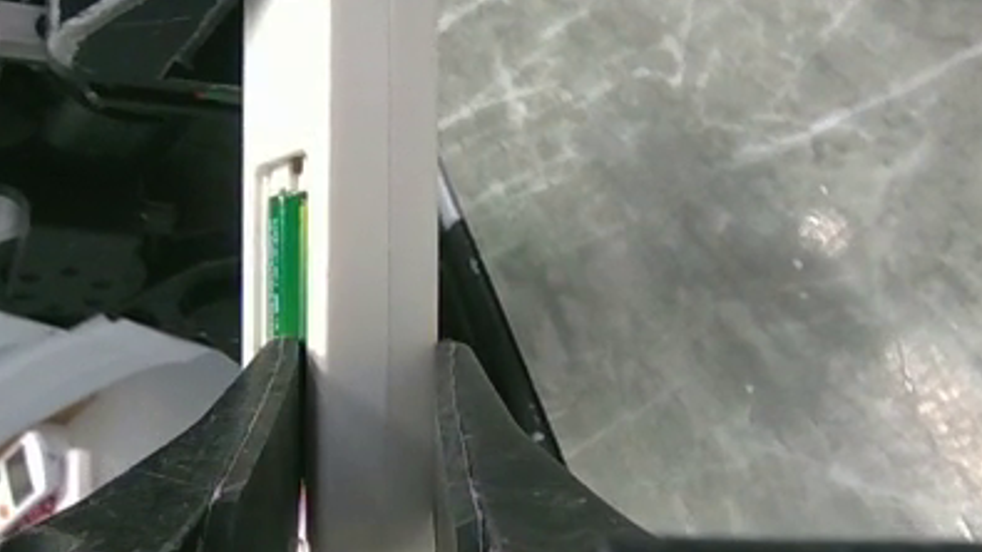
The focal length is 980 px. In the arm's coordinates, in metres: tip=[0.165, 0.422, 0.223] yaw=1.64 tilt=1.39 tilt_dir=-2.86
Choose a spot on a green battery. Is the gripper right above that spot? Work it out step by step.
Green battery: at (292, 264)
Spot straight below the gripper: (955, 503)
Offset right in the image ≈ -0.002 m
Offset up in the image ≈ 0.013 m
Image right, in the arm's axes = (cos(yaw), sin(yaw)) = (cos(1.64), sin(1.64)) = (-0.069, 0.998)
Image up, in the arm's axes = (-sin(yaw), cos(yaw)) = (-0.998, -0.069)
Move = offset right × image right + offset up × image up = -0.002 × (-0.069, 0.998) + 0.013 × (-0.998, -0.069) = (-0.013, -0.003) m
Target = tip + move = (0.165, 0.422) + (-0.013, -0.003) = (0.152, 0.419) m
Distance to move = √((-0.013)² + (-0.003)²) = 0.013 m
Lined up (within 0.02 m)? 0.013 < 0.02, so yes
